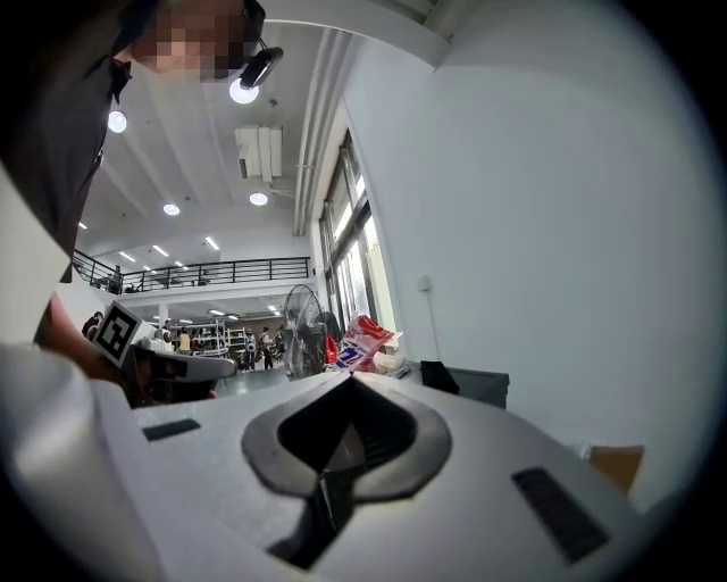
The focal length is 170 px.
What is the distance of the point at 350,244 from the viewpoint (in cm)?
318.2

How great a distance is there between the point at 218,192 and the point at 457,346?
21.526ft

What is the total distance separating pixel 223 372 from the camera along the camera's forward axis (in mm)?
151

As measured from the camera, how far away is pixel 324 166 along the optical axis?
11.390 feet

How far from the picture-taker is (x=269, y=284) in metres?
5.31

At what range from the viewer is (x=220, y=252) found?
15.571ft

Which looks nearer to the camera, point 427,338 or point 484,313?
point 484,313

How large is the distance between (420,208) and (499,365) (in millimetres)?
958

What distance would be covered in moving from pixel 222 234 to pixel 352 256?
4.77 metres

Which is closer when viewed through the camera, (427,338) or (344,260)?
(427,338)

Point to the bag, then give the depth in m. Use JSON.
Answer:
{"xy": [362, 339], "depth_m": 0.446}

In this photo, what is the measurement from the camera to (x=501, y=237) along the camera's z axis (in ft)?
1.85

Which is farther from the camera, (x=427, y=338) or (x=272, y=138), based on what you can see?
(x=272, y=138)

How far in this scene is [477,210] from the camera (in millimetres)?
645

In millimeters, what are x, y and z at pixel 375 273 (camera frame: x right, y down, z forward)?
(281, -235, 2433)

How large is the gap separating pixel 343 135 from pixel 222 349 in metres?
6.31

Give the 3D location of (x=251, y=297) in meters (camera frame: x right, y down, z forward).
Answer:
(-3.341, 0.240, 5.029)

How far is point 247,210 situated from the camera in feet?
16.50
